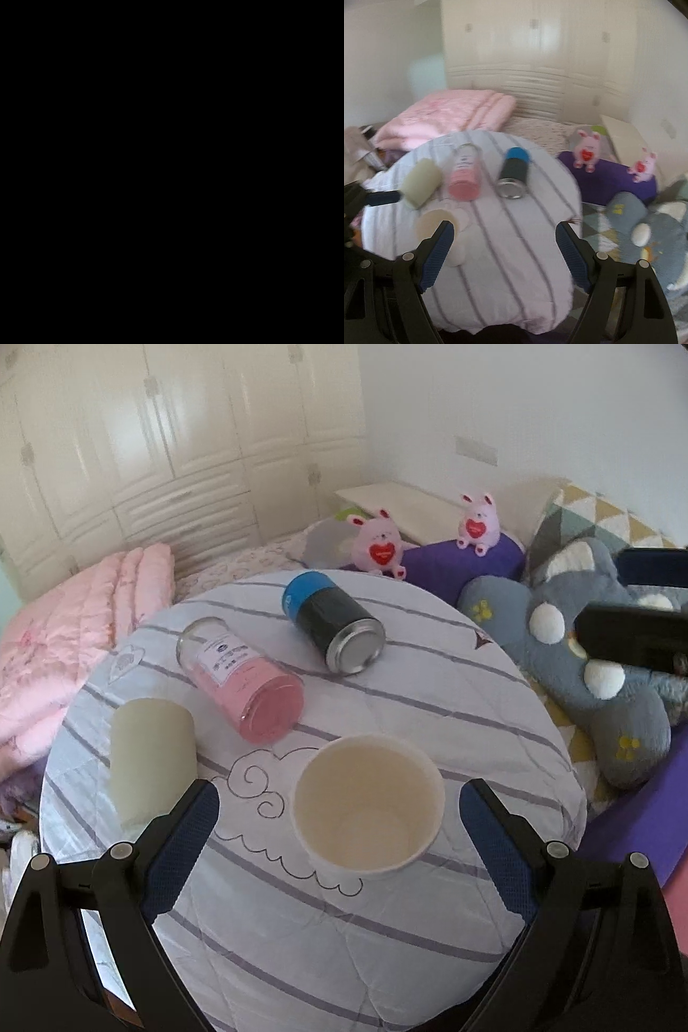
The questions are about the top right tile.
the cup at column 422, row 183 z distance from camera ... 12.0 in
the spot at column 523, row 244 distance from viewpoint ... 10.8 in
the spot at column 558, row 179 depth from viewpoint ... 15.7 in
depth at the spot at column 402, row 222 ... 11.1 in
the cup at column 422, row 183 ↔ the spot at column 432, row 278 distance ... 11.3 in
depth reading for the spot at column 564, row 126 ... 59.4 in
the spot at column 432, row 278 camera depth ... 2.6 in
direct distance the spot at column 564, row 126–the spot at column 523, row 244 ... 56.6 in
